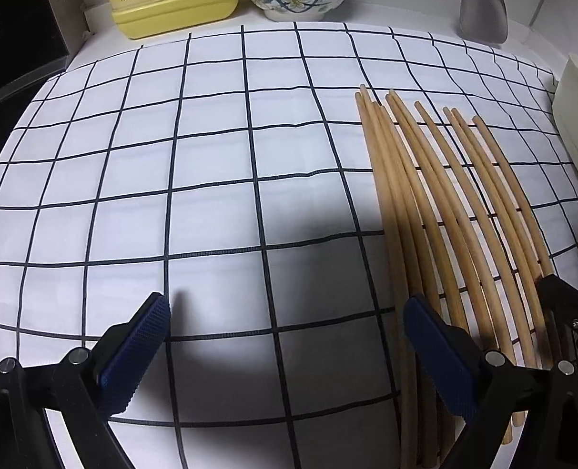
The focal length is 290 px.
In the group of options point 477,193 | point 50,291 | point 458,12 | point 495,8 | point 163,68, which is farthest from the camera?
point 458,12

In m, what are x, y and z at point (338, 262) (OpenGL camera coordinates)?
(0.023, -0.013, -0.134)

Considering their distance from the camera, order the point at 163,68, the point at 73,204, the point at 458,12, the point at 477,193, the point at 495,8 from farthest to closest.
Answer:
the point at 458,12, the point at 495,8, the point at 163,68, the point at 477,193, the point at 73,204

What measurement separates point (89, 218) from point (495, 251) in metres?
0.233

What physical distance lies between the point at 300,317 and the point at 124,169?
130 millimetres

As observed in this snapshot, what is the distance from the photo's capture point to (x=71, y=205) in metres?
0.138

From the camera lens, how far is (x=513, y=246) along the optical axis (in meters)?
0.141

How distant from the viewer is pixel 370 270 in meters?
0.133

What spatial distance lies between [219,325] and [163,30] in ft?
0.952

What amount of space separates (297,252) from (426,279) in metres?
0.065

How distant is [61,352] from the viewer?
0.341ft

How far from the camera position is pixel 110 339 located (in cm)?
7.3

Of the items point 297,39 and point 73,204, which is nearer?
point 73,204

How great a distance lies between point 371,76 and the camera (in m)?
0.201

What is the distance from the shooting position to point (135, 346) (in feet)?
0.257

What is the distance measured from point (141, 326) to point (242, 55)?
0.206 meters

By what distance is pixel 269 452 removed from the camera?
95 millimetres

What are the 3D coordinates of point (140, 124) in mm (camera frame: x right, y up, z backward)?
(-100, 72, -167)

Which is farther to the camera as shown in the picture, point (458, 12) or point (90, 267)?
point (458, 12)

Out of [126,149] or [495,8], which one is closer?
[126,149]

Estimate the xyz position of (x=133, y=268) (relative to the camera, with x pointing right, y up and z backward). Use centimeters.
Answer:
(-7.6, -1.8, -12.8)

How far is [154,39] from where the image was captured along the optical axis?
0.230 meters

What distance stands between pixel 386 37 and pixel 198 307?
0.882 feet
